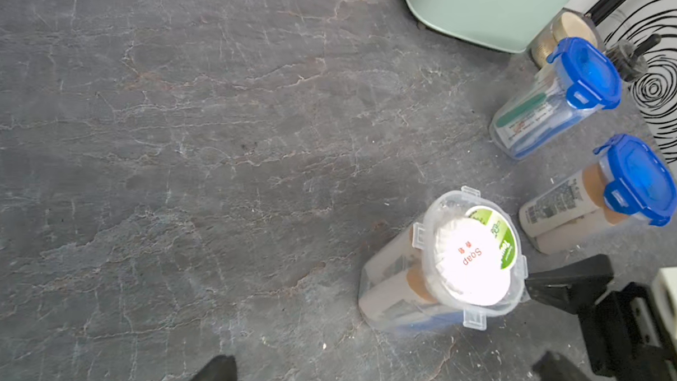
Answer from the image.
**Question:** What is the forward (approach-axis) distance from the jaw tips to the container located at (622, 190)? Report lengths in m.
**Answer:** 0.239

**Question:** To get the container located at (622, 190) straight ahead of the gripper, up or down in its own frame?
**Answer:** down

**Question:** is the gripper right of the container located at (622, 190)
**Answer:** no

